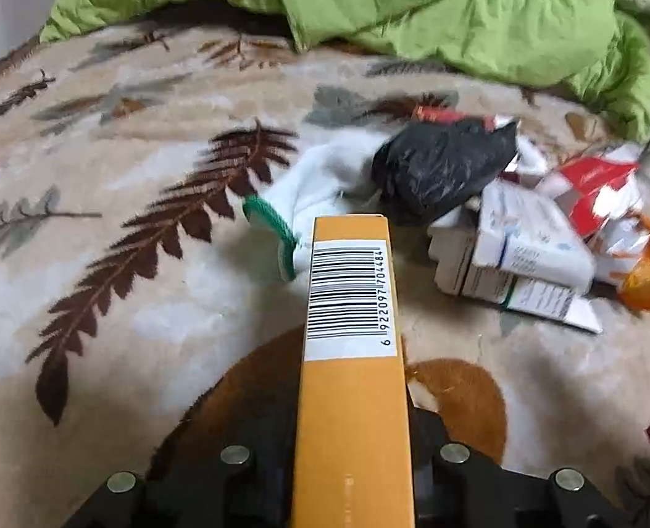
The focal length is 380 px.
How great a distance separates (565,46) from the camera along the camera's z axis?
43.5cm

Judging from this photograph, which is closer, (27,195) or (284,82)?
(27,195)

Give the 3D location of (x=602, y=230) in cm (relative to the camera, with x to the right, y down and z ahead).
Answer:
(16.7, -2.3, 18.4)

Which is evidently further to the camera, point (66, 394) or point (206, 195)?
point (206, 195)

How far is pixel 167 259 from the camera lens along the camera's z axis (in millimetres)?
177

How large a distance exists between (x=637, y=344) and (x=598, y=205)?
9.3cm

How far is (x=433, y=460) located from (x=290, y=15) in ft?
1.514

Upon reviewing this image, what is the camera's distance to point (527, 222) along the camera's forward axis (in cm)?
15.1

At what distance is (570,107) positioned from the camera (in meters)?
0.492

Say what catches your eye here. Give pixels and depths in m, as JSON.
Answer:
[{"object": "white glove", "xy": [322, 181], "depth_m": 0.169}, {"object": "long orange box", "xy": [353, 366], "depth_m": 0.088}]

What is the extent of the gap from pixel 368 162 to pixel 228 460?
145mm

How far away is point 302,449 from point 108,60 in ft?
1.581

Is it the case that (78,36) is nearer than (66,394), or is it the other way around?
(66,394)

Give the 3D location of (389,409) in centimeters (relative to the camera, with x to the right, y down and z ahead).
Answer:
(1.4, 3.2, 7.9)

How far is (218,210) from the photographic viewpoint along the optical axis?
0.673 ft

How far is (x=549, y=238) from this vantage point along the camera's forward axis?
0.458 feet

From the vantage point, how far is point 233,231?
19.7cm

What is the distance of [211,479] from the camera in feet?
0.232
